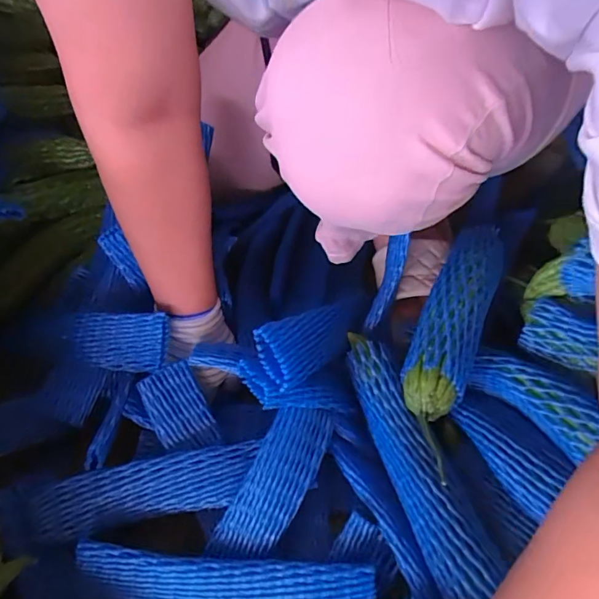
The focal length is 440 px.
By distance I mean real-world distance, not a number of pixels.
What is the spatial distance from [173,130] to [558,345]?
38.6cm

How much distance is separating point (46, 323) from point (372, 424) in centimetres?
35.4

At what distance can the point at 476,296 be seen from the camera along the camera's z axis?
42.9 centimetres

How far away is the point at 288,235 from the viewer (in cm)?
56.3

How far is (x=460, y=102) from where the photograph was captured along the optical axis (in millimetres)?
226

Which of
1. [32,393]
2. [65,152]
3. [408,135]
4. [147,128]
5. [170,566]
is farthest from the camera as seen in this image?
[65,152]

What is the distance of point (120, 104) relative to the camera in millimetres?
293

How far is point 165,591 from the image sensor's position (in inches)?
13.54

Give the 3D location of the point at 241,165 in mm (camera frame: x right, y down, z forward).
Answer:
(-77, -178, 586)

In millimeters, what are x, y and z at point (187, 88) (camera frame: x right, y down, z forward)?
(-78, -147, 310)

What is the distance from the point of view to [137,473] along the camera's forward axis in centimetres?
39.0

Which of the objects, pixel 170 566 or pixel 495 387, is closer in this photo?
pixel 170 566

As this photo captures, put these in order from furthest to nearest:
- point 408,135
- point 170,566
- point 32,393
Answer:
point 32,393
point 170,566
point 408,135

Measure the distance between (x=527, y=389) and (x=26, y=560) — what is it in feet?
1.438

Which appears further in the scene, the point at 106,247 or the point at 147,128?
the point at 106,247

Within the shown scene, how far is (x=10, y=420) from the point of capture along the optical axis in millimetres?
413

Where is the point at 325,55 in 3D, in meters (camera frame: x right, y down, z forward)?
(0.014, -0.129, 0.233)

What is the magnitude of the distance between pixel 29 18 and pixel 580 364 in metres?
0.725

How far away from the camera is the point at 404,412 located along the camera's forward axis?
402 mm

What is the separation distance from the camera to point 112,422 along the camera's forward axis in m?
0.387

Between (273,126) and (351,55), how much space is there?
0.060 m

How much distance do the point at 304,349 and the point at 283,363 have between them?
1.47 inches

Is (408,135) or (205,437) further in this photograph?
(205,437)
